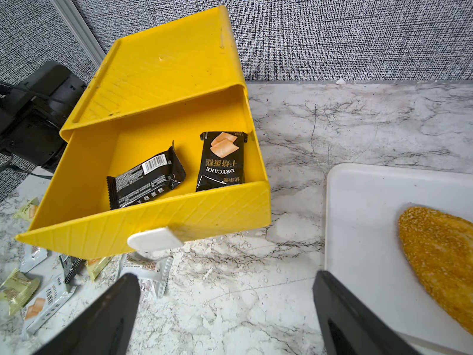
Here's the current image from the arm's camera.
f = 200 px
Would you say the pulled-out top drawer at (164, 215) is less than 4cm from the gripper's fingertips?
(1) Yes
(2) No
2

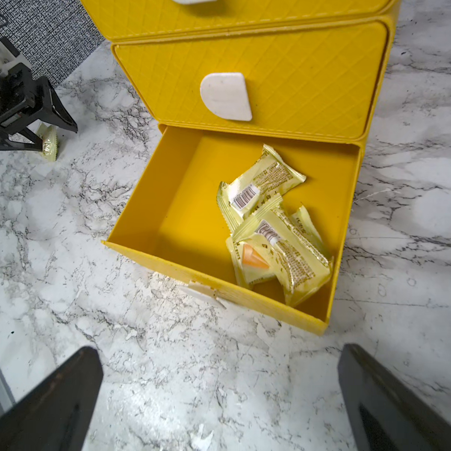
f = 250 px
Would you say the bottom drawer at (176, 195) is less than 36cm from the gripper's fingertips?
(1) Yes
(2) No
1

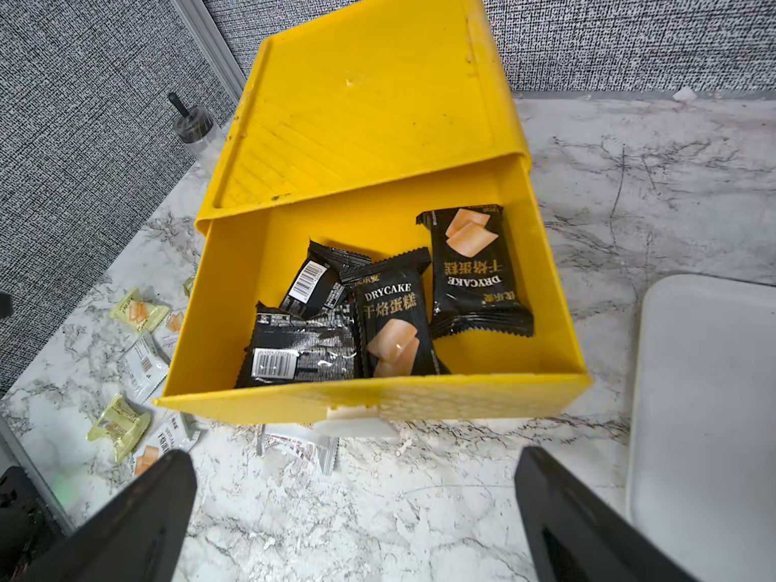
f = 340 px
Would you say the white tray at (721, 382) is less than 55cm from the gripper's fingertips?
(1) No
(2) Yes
2

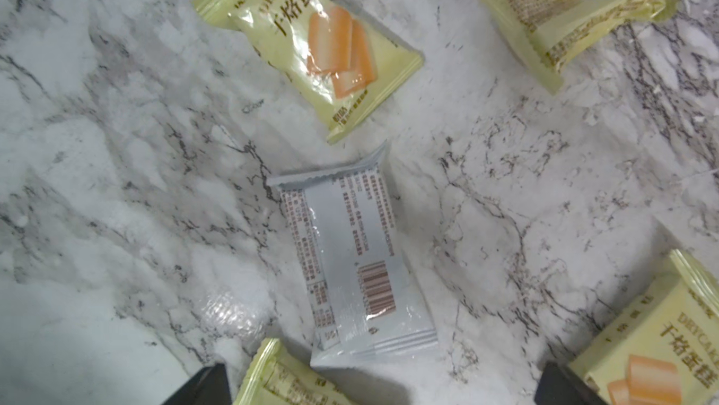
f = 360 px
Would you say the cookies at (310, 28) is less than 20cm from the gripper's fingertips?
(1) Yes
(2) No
1

